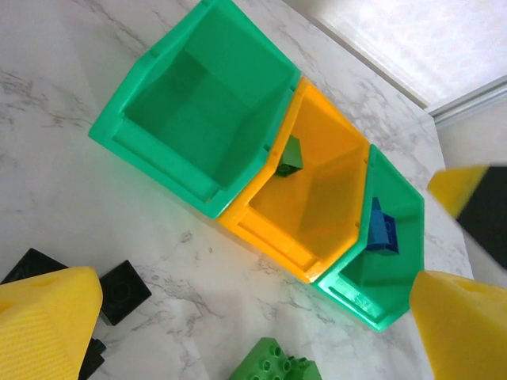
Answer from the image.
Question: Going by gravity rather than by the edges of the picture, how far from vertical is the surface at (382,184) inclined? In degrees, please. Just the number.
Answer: 10

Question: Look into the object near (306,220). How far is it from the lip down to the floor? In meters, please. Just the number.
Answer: 0.077

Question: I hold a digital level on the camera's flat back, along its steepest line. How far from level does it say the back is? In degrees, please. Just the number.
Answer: 42

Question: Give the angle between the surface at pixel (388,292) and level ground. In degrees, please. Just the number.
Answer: 85

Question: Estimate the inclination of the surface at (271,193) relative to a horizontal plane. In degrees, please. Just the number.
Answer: 0

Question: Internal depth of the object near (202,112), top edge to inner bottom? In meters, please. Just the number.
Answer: 0.077

